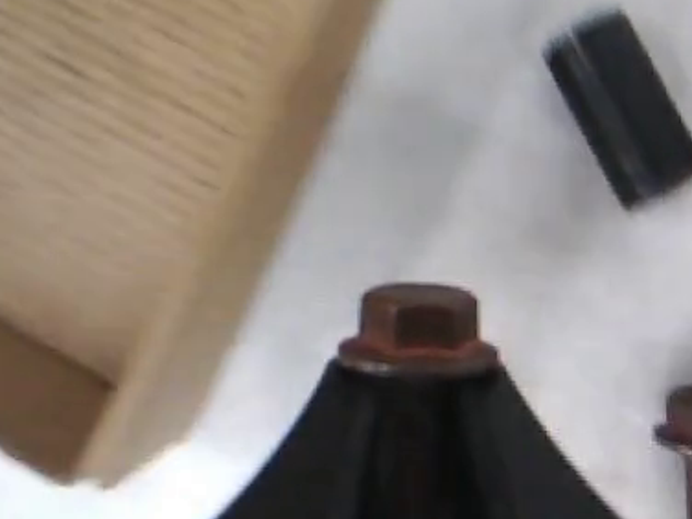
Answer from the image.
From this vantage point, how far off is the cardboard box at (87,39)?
around 0.205 metres
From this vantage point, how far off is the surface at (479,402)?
around 0.102 metres
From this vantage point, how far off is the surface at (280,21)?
around 0.191 metres
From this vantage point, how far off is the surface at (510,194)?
around 0.186 metres
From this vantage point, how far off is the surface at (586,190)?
around 0.182 metres
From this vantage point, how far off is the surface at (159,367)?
around 0.171 metres
